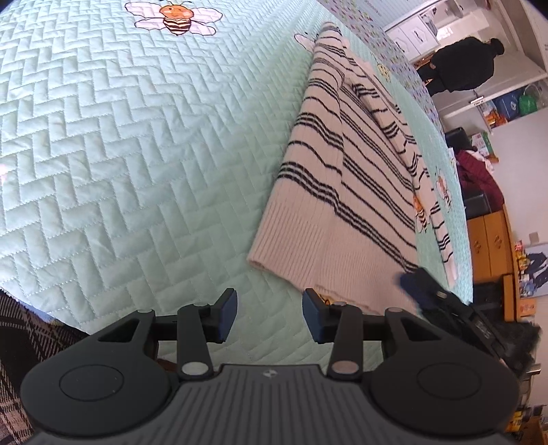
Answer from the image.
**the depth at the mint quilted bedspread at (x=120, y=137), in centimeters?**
about 17.2 cm

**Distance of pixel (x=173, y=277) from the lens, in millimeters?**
about 176 mm

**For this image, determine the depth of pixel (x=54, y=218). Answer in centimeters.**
about 12.8 cm

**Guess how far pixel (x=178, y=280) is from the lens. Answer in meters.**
about 0.178 m

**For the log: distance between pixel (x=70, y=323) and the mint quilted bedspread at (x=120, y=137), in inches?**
about 5.8 in

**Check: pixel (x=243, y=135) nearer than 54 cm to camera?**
yes

